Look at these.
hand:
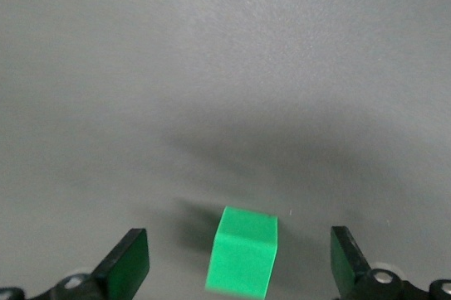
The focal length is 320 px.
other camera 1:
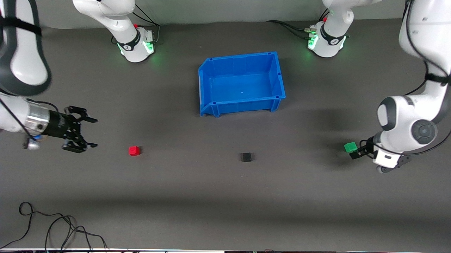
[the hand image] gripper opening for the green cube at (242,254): 33 mm.
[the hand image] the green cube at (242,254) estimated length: 47 mm.
